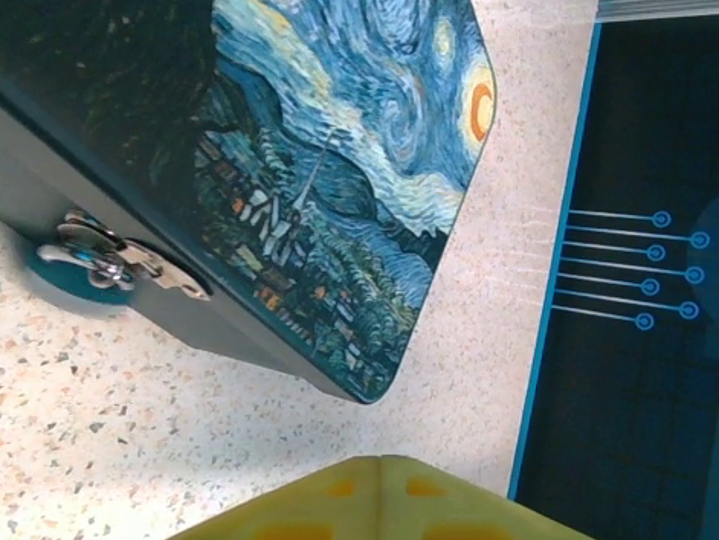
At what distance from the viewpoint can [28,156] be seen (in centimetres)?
9.1

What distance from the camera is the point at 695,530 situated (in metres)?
0.553

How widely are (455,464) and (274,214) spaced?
0.373 metres

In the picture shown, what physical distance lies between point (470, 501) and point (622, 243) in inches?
24.77

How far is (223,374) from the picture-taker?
0.227 metres

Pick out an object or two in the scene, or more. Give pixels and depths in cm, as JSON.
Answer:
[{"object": "speckled tabletop", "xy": [35, 438], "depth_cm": 16.7}, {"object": "padlock", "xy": [112, 260], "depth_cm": 12.5}]

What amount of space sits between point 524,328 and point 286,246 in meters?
0.462

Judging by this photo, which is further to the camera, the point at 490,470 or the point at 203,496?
the point at 490,470

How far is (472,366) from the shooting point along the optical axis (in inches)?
17.76

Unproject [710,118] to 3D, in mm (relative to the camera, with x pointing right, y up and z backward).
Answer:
(373, 161, -618)

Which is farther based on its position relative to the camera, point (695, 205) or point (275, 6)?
point (695, 205)

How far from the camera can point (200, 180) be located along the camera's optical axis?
10.8 cm

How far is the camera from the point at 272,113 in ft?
0.398

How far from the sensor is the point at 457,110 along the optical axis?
0.636ft

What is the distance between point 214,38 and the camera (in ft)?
0.348

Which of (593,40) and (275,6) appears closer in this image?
(275,6)

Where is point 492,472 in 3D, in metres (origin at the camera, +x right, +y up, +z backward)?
(0.120, -0.182, -0.532)

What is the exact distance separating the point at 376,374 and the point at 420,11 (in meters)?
0.104
